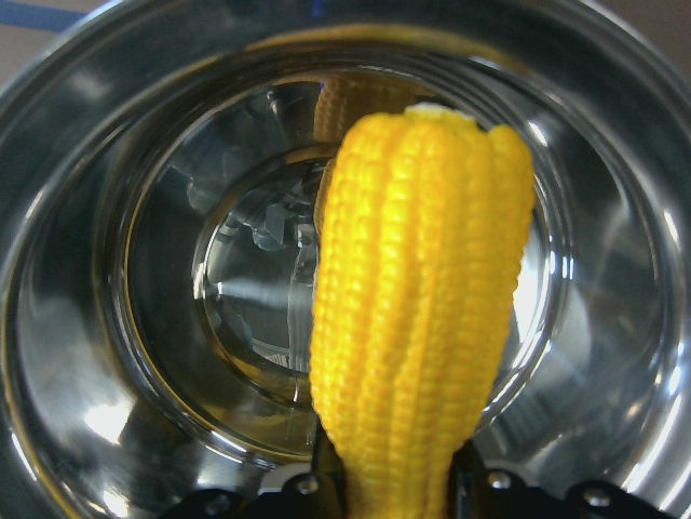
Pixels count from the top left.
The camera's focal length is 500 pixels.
Distance to the spot at <176, 175> exceeds distance to the spot at <32, 143> by how much? Roughly is fine.
Answer:
67 mm
What's the distance from my viewpoint to the spot at <230, 316>? Roughly is fine.
Answer:
230 mm
Depth estimate for the spot at <71, 71>, please. Roughly is fine.
Answer:
113 mm
Can you measure the spot at <71, 71> to the spot at <604, 124>? Roughly is fine.
Answer:
140 mm
Please report the distance between the lens and the spot at <293, 264>. Roughly is fine.
Answer:
228 mm
Looking at this photo, what's the depth of the spot at <625, 480>? Roughly is fine.
Answer:
177 mm
What's the camera's distance to the spot at <604, 124>? Roughly is fine.
Answer:
144 mm
